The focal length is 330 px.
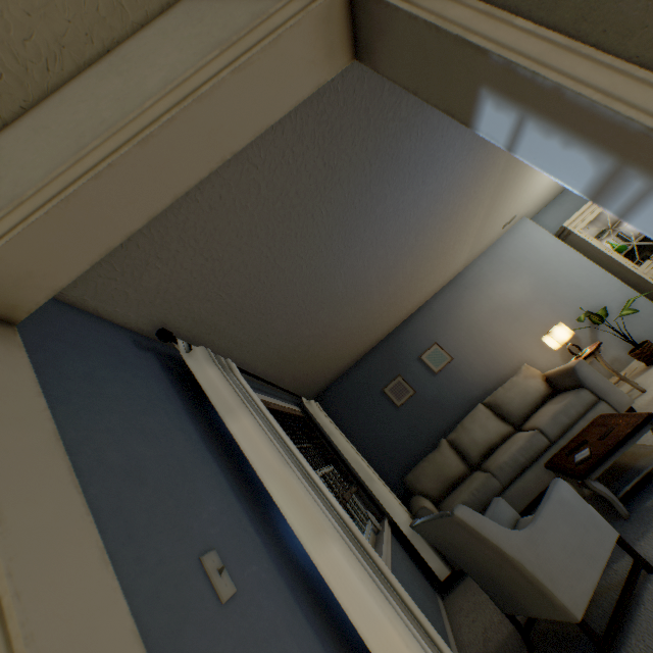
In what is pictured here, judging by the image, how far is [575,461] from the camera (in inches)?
96.9

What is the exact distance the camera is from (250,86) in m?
0.75

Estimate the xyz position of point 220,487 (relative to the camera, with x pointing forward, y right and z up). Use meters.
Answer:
(1.26, -0.41, -0.62)

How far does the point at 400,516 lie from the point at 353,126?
138 inches

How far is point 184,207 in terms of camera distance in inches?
51.6

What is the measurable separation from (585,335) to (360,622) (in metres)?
4.91

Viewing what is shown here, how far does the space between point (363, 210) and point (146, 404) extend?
5.53 ft

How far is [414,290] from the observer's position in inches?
168

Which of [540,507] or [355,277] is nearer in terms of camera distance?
[540,507]

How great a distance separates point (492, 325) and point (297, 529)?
4.40 metres

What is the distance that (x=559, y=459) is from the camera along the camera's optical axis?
107 inches

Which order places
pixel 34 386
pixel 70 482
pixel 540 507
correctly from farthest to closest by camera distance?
pixel 540 507 > pixel 34 386 > pixel 70 482

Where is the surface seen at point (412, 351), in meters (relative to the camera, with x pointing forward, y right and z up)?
(4.88, 1.29, -0.37)

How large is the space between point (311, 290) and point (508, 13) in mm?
1944

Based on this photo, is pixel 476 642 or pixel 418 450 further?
pixel 418 450

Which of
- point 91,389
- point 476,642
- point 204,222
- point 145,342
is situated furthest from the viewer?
point 476,642

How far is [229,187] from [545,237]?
5361mm

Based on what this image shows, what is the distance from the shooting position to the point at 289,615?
1.06m

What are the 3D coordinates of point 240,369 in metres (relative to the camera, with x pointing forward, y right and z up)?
(2.37, -0.62, -0.31)

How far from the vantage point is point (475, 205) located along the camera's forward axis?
3465 millimetres

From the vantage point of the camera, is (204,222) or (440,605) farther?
(440,605)

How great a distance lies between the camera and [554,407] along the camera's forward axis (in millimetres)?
3467

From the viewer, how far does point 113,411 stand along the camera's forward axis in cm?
105
